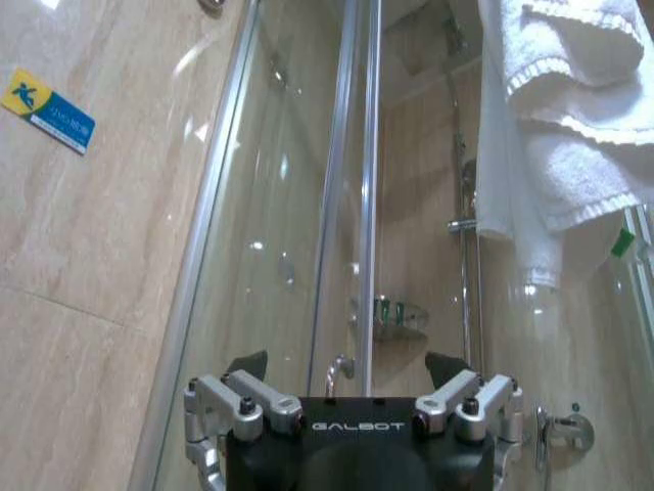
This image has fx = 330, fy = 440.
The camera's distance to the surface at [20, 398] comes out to 51 centimetres.
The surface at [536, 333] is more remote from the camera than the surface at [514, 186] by 55 centimetres.
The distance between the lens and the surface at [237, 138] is 90 centimetres.
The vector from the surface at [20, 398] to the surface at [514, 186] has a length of 78 centimetres.
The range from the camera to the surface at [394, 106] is 174 centimetres.
